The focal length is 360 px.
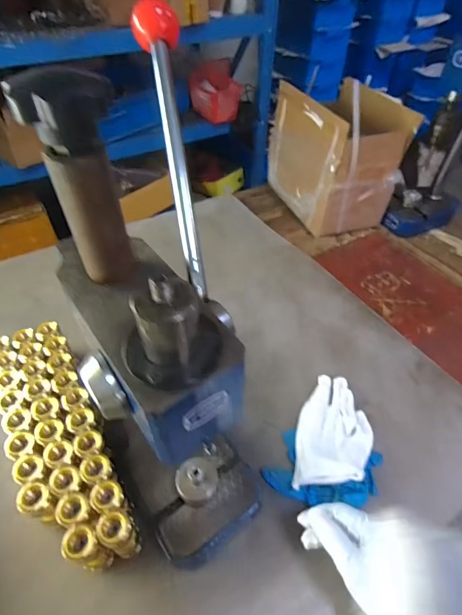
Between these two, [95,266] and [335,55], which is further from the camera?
[335,55]

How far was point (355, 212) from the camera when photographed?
2.631 ft

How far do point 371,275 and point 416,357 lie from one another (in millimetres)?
204

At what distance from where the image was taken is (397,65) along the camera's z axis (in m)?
1.880

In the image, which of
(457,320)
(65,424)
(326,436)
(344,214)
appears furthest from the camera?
(344,214)

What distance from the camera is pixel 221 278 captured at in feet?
2.226

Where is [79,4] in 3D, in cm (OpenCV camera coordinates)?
(-40.2, -80.4, 97.6)

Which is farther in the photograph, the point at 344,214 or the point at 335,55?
the point at 335,55

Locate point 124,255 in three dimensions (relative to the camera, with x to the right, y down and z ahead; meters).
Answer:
(-0.068, -0.033, 0.231)

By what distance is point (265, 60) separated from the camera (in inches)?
50.13

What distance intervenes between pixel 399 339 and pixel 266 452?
0.302 m

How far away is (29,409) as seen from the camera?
1.430ft

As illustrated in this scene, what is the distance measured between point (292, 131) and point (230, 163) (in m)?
0.969

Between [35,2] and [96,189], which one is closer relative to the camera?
[96,189]

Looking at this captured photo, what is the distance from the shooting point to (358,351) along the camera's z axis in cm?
58.8

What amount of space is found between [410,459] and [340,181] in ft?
1.724

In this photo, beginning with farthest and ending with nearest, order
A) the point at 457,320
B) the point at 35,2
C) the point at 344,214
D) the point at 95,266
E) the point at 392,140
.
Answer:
1. the point at 35,2
2. the point at 344,214
3. the point at 392,140
4. the point at 457,320
5. the point at 95,266

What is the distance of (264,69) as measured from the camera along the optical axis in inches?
50.78

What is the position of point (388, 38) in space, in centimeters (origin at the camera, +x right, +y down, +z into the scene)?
(77.0, -131.3, 178.5)

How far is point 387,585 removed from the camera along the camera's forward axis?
12.51 inches

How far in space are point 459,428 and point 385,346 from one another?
0.153m

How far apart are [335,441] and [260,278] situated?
0.331m

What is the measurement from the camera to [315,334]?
613mm
